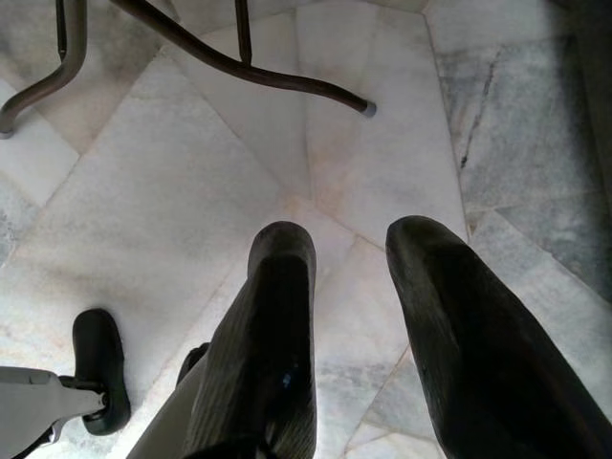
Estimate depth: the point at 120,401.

59.8 cm

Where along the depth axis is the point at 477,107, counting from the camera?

66.3 cm

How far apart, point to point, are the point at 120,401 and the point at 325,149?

51.4 cm

